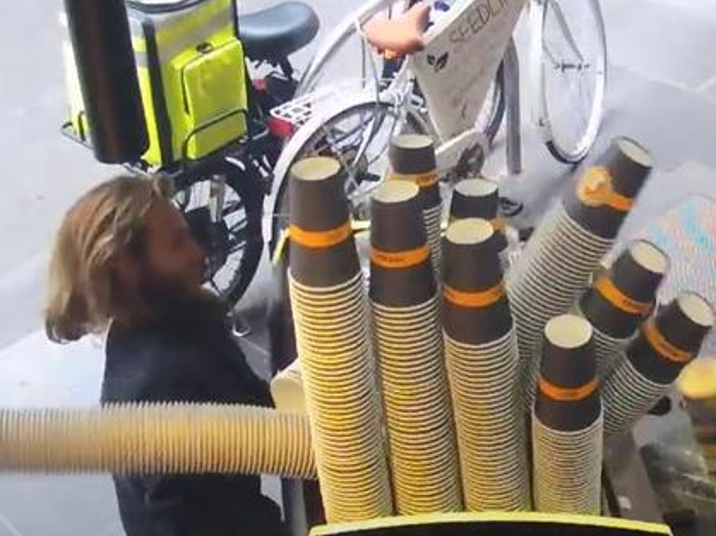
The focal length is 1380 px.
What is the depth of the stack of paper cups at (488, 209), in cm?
154.5
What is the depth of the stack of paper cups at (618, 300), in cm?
147.4
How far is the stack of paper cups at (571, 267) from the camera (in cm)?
147.1
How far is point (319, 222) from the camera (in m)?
1.298
